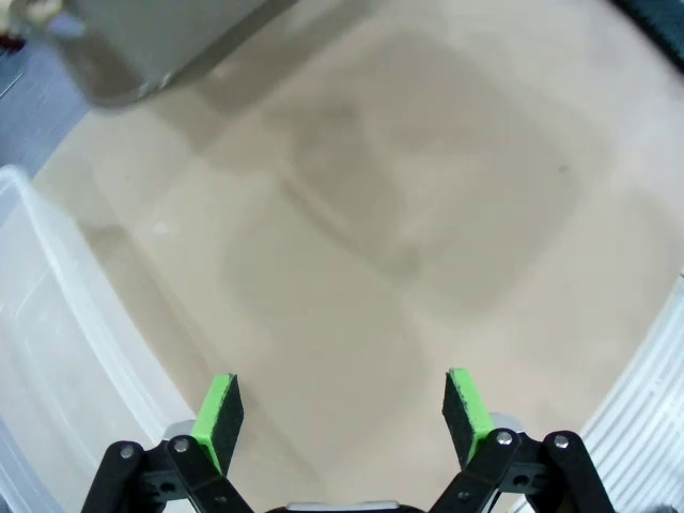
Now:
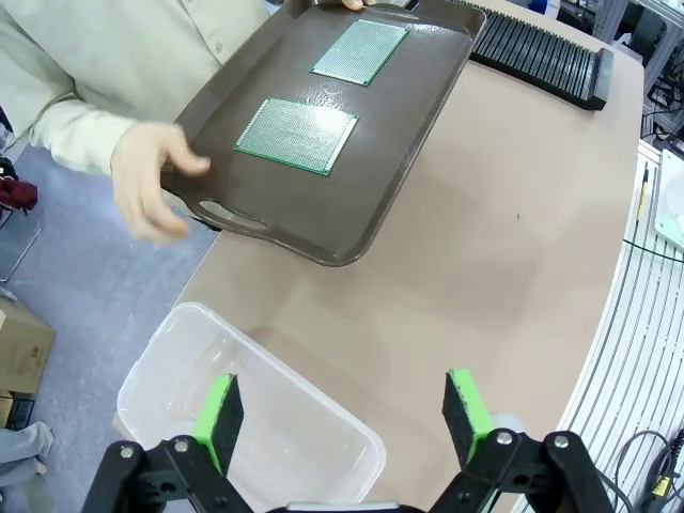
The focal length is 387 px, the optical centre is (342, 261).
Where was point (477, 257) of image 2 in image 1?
[479, 209]
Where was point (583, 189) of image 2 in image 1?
[657, 169]
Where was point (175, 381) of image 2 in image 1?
[13, 277]
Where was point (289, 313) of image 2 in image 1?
[156, 216]
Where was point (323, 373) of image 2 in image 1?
[178, 324]
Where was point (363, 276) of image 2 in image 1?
[282, 185]
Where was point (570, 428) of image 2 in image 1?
hidden
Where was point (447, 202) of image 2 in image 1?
[456, 109]
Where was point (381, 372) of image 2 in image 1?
[263, 351]
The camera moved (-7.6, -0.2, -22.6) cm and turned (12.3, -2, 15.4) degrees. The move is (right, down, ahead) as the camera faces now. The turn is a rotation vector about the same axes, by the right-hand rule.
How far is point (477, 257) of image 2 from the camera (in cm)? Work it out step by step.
In image 1: (479, 209)
Lens distortion: too large to triangulate
Estimated depth ≈ 54.1 cm
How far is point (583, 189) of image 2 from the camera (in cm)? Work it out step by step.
In image 1: (657, 169)
Lens distortion: too large to triangulate
Estimated depth ≈ 55.2 cm
